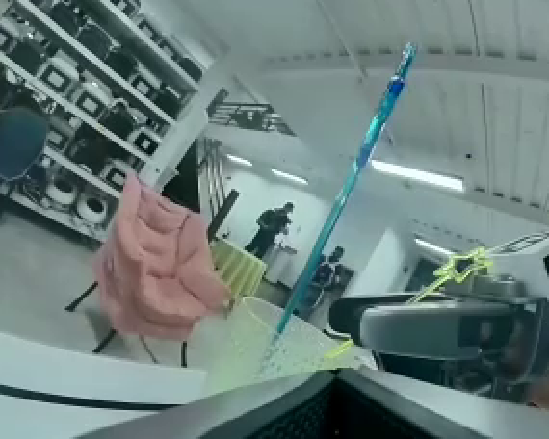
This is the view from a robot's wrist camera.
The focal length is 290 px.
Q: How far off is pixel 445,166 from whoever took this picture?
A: roughly 3.29 metres
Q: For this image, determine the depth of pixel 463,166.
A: roughly 3.05 metres
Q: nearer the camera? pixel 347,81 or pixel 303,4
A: pixel 303,4
